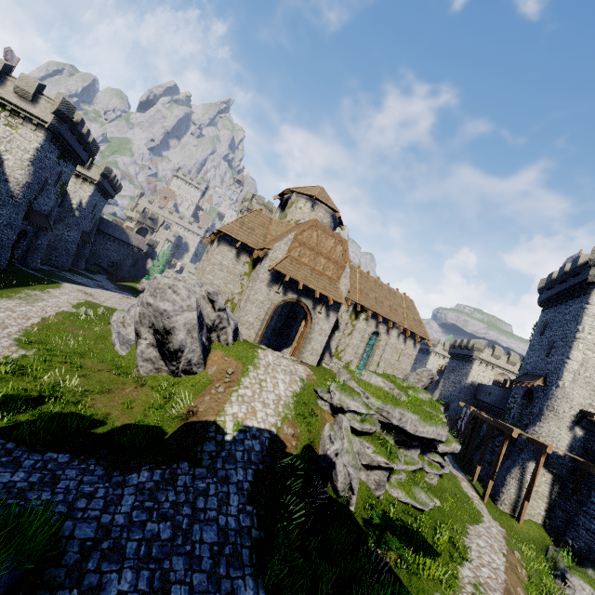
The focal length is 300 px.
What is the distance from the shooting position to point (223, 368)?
600 inches

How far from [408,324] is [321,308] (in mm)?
11305

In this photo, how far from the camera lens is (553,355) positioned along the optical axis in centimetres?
2712

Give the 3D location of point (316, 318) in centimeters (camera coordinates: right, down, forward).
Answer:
(133, 146, 2077)

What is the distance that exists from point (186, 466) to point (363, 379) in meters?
11.1

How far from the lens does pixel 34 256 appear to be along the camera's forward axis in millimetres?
35281

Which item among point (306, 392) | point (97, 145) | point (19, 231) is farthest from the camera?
point (97, 145)

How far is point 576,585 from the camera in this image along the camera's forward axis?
51.8 ft

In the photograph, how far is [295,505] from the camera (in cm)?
991

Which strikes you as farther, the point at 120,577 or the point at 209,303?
the point at 209,303

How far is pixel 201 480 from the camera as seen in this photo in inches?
348

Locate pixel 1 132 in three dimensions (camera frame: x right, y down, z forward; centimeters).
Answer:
(-2650, -1477, 2662)

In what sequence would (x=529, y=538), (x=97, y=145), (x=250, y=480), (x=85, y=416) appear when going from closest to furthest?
(x=250, y=480) → (x=85, y=416) → (x=529, y=538) → (x=97, y=145)

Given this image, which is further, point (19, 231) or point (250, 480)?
point (19, 231)

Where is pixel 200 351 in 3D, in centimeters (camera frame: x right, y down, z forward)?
(-478, 268, 1465)

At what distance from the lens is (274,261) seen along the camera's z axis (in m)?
19.2

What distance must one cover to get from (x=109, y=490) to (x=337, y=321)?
19.1 meters

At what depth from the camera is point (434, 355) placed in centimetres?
6950

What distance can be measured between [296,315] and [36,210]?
30.1 m

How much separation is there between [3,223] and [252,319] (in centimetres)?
2628

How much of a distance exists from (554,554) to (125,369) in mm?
27964

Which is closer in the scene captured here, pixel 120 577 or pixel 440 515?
pixel 120 577

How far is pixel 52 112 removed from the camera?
27.2 meters
